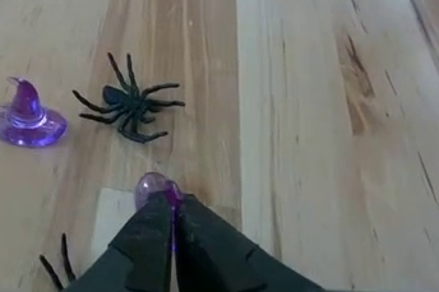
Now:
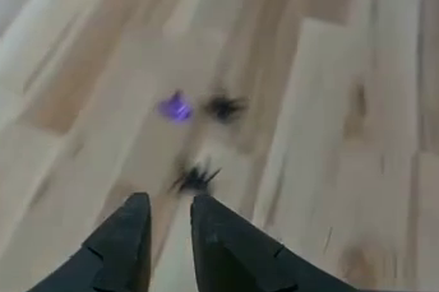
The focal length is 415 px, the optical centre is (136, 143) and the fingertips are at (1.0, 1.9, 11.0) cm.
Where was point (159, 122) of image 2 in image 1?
out of view
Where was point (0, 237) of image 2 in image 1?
out of view
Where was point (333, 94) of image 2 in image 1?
[317, 58]
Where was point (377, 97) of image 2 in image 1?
[377, 60]
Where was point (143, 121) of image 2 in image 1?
out of view
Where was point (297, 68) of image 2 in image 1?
[246, 16]
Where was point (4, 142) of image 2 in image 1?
out of view
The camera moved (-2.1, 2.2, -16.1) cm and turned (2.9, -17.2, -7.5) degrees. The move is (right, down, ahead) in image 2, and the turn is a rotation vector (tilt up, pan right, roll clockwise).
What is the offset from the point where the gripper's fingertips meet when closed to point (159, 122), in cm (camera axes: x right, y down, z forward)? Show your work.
Same point in image 1: out of view, so can't triangulate
Depth ≈ 28.9 cm
Right of the camera = (x - centre x) × depth / focal length = (159 - 136) × 28.9 / 415 = 1.6 cm
Down from the camera = (y - centre y) × depth / focal length = (122 - 143) × 28.9 / 415 = -1.5 cm
From the fingertips = (right, down, depth) - fingertips = (1.6, -1.5, 28.9) - (1.0, 1.9, 11.0) = (0.6, -3.4, 17.9) cm
Between the fingers? no
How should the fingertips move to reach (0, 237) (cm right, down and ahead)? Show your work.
Same point in image 1: out of view, so can't triangulate
Depth ≈ 24.7 cm
Right of the camera = (x - centre x) × depth / focal length = (0 - 136) × 24.7 / 415 = -8.1 cm
Down from the camera = (y - centre y) × depth / focal length = (237 - 143) × 24.7 / 415 = 5.6 cm
From the fingertips = (right, down, depth) - fingertips = (-8.1, 5.6, 24.7) - (1.0, 1.9, 11.0) = (-9.1, 3.7, 13.7) cm
Between the fingers? no
